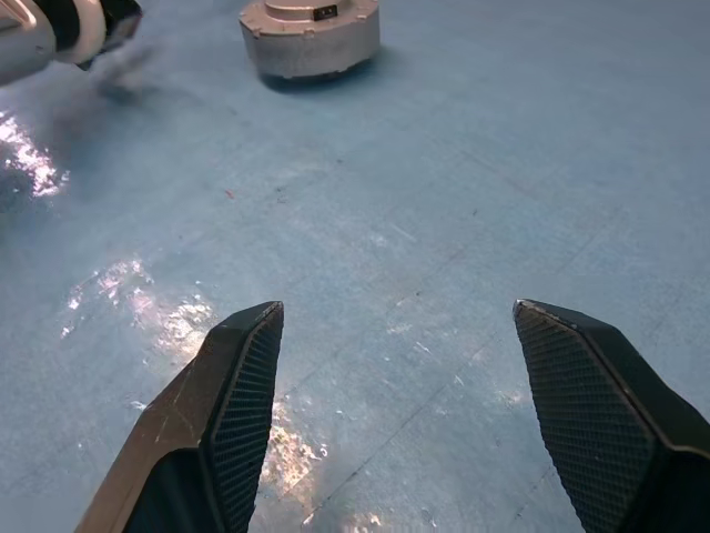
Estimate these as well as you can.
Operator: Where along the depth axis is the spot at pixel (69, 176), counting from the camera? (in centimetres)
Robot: I'd say 27.7 cm.
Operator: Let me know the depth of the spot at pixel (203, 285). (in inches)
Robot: Roughly 7.6 in.
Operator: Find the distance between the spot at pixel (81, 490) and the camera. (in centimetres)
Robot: The depth is 13.7 cm.
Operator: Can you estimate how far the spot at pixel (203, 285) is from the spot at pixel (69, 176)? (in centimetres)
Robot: approx 15.7 cm
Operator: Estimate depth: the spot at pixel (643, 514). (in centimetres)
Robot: 6.2 cm from the camera.
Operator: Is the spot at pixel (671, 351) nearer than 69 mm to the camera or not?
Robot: No.
